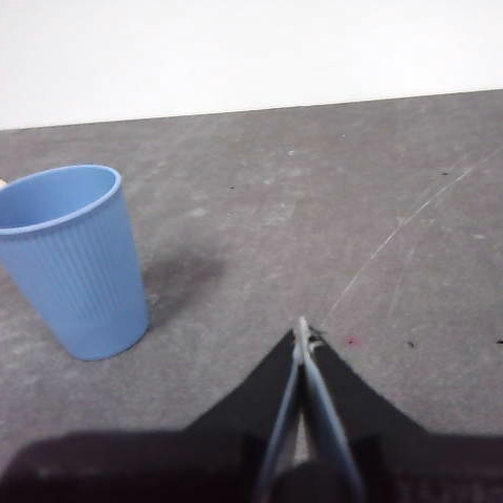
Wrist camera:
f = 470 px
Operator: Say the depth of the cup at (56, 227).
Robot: Approximately 24.5 cm
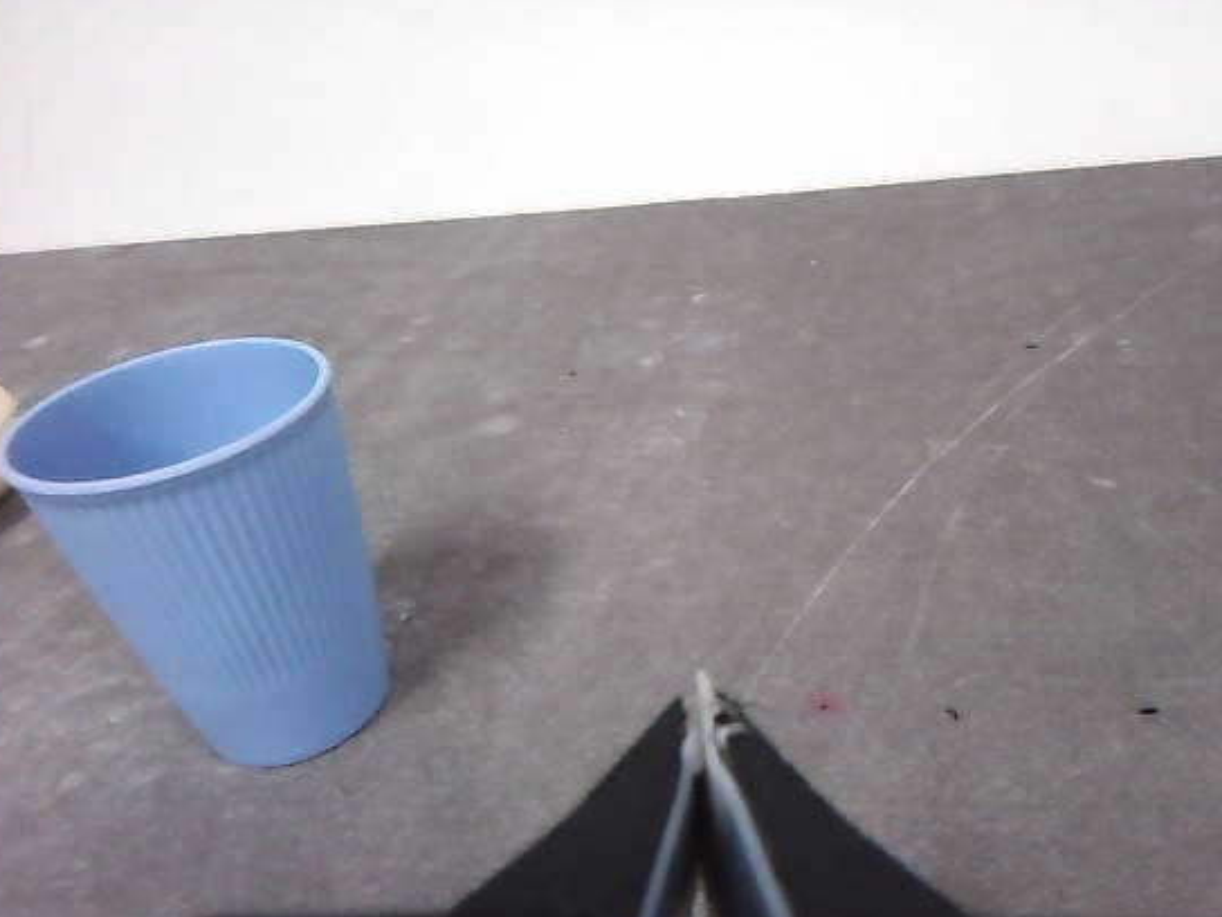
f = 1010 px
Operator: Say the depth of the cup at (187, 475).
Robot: Approximately 24.4 cm
